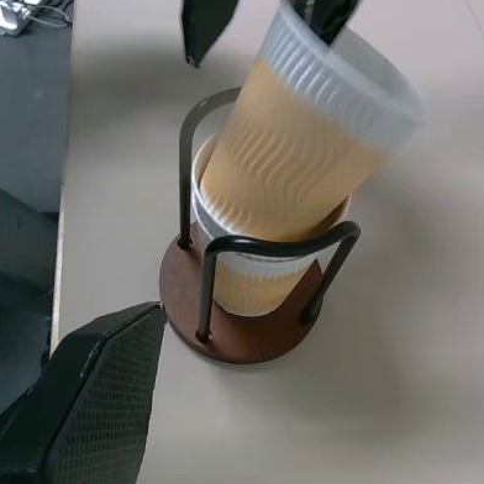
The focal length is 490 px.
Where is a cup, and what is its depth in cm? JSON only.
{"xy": [322, 111], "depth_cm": 15.5}
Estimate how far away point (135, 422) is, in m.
0.083
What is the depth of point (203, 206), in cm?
21.4
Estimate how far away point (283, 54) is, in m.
0.153
